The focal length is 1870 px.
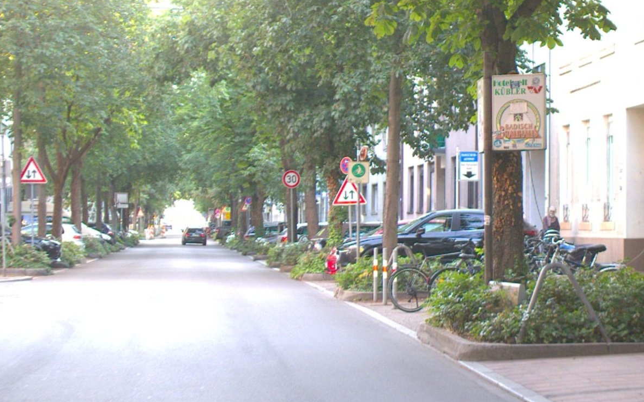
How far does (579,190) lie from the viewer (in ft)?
157

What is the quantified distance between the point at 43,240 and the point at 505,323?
3195 cm

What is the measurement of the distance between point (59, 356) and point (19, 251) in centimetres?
3066

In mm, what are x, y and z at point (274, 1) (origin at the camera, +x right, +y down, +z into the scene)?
(-834, -3426, 32414)

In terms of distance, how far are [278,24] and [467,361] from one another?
48.7 feet

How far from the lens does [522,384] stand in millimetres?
17409

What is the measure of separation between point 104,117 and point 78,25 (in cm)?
985

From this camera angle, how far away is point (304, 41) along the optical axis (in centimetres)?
3251

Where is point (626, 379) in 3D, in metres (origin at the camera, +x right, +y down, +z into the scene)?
(2.81, 1.65, 17.25)

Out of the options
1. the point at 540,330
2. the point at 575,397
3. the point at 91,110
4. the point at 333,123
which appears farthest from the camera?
the point at 91,110

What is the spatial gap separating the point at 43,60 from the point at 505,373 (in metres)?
31.3

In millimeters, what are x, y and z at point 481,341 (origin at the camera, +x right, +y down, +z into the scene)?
(1833, 1603, 21454)

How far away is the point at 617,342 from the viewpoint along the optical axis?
1998 cm

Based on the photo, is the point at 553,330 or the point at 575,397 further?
the point at 553,330

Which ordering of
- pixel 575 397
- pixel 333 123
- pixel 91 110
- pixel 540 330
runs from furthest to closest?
pixel 91 110 → pixel 333 123 → pixel 540 330 → pixel 575 397

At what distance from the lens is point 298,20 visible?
3191 cm

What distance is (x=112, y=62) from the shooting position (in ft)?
163

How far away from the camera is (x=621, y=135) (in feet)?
141

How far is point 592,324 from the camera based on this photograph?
20031 millimetres

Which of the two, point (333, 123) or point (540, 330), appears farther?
point (333, 123)

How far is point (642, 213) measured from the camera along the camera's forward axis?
40.8m

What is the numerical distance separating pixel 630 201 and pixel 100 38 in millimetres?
15144
